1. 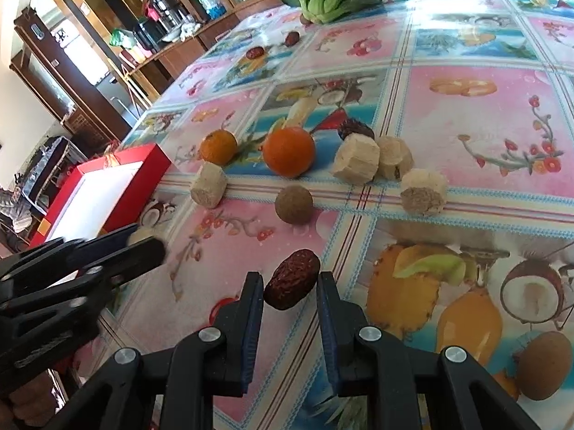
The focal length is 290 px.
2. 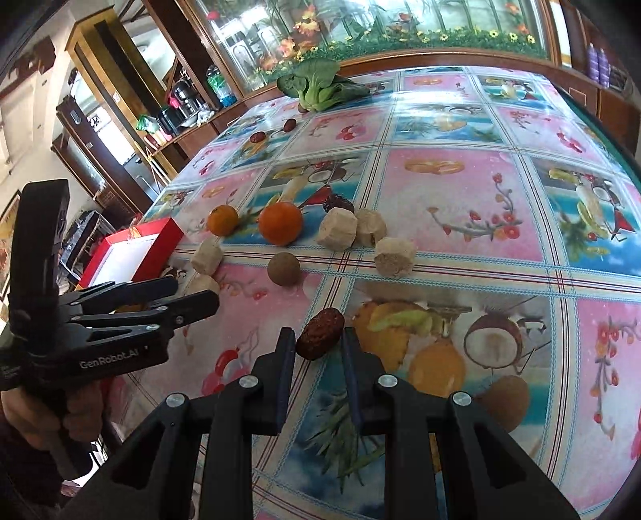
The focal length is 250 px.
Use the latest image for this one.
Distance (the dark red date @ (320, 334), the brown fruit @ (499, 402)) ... 9.4 cm
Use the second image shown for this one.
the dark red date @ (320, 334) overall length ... 2.9 cm
